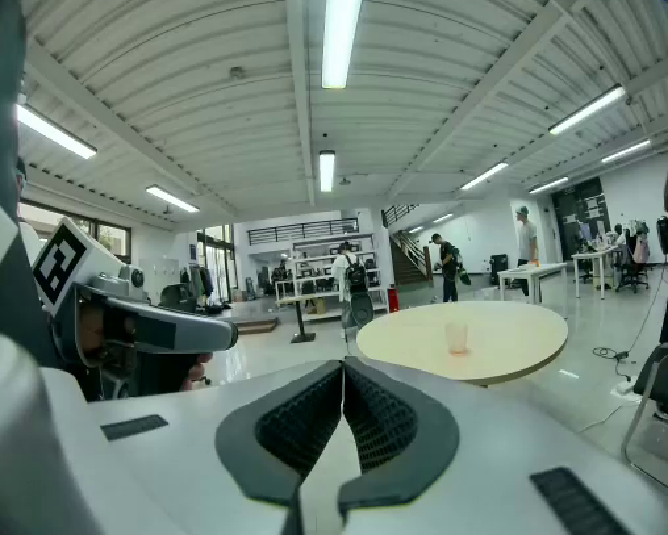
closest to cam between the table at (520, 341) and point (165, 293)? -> table at (520, 341)
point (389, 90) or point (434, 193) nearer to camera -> point (389, 90)
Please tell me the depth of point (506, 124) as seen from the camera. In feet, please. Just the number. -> 6.5
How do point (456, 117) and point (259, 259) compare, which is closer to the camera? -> point (456, 117)
